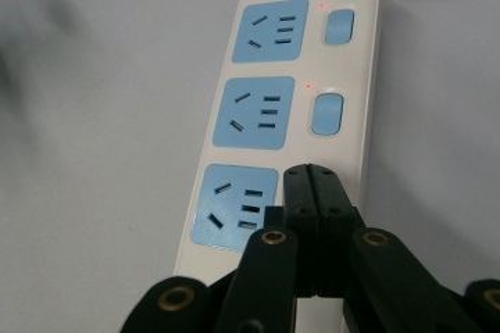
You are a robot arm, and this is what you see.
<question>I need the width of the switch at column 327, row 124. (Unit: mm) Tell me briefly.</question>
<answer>Around 10 millimetres, I'd say.</answer>
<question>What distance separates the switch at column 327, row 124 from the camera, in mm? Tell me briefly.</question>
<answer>Somewhere near 119 millimetres.</answer>
